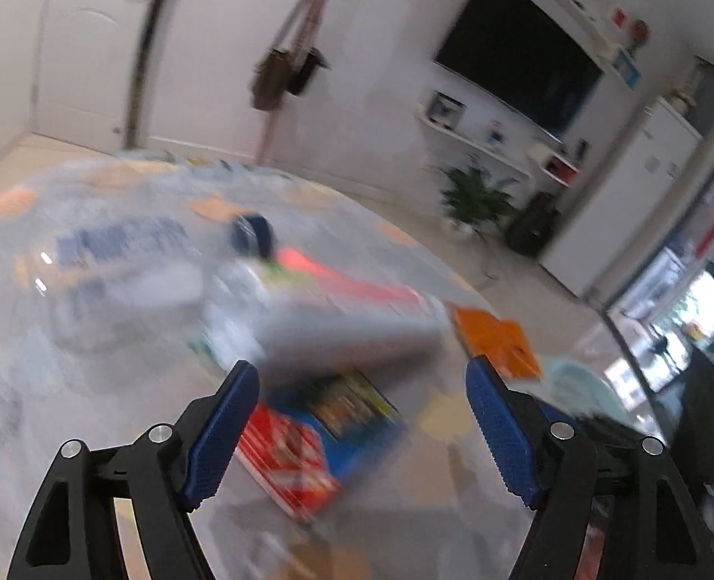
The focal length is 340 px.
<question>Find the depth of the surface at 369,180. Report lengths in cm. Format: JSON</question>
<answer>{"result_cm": 188.6}</answer>
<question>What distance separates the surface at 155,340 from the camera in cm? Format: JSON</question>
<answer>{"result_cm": 17.3}</answer>
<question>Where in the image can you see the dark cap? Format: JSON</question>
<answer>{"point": [253, 236]}</answer>
